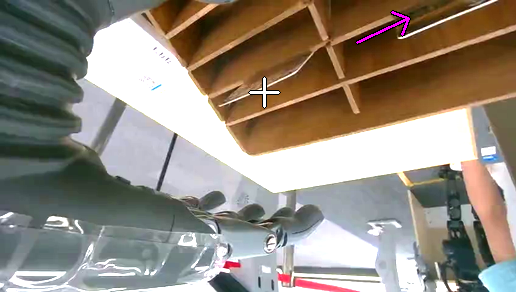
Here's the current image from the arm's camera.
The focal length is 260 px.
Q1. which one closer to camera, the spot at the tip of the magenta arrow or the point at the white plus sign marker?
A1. spot at the tip of the magenta arrow

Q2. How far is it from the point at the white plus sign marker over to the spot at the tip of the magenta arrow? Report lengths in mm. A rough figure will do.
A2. 108

